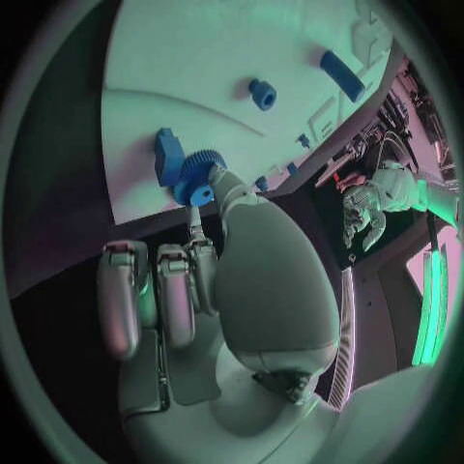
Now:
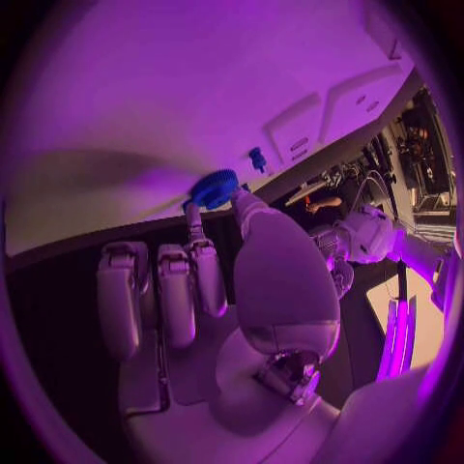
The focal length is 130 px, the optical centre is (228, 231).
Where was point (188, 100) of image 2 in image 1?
[286, 113]
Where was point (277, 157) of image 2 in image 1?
[314, 138]
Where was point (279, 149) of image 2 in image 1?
[315, 132]
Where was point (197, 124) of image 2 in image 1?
[284, 124]
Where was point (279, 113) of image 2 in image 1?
[316, 111]
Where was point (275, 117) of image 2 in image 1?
[313, 114]
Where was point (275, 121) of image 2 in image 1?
[314, 116]
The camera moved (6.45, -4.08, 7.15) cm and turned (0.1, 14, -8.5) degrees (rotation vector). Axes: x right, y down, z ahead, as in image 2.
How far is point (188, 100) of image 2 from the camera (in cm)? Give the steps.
In image 1: (286, 113)
Lens distortion: too large to triangulate
Depth by eye ≈ 4.7 cm
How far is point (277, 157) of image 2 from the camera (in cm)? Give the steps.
In image 1: (314, 138)
Lens distortion: too large to triangulate
Depth by eye ≈ 15.9 cm
